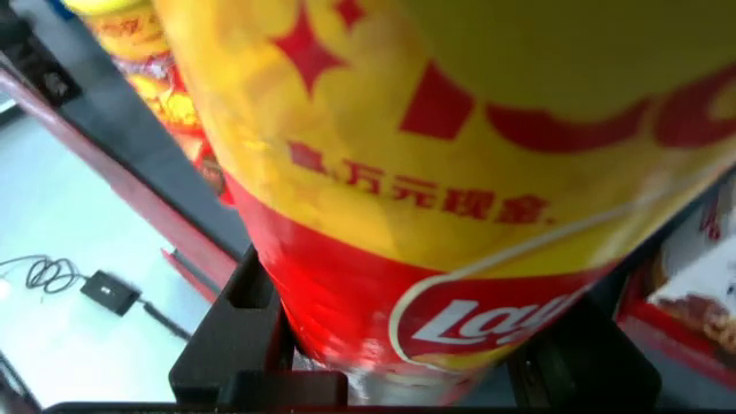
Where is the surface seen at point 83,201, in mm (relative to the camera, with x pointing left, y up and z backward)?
(1210, 21, -1595)

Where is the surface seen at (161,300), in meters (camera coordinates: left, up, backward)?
(0.728, -0.333, -1.328)

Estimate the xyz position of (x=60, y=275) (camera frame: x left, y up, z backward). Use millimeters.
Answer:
(1168, -262, -1424)

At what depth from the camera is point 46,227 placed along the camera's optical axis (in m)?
1.55

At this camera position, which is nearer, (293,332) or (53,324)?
(293,332)

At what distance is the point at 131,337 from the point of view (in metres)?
1.27

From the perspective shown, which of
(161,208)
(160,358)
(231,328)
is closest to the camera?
(231,328)

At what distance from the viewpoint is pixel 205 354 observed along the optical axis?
74mm

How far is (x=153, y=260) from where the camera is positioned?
4.639 feet

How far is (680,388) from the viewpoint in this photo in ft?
0.80

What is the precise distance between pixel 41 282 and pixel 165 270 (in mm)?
491

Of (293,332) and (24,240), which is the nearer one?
(293,332)

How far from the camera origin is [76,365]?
124.7 cm

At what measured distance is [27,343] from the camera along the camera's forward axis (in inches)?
51.36

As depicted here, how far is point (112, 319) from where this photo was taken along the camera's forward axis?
1.31 meters

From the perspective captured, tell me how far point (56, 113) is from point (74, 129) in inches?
1.45

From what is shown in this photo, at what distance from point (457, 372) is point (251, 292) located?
0.160 ft

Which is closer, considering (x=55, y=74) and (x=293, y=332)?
(x=293, y=332)

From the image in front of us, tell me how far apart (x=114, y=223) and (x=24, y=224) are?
415mm

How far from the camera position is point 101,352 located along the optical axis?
126.0cm

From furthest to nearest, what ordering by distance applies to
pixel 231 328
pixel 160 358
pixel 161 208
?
pixel 160 358
pixel 161 208
pixel 231 328

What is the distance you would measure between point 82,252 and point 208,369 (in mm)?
1775
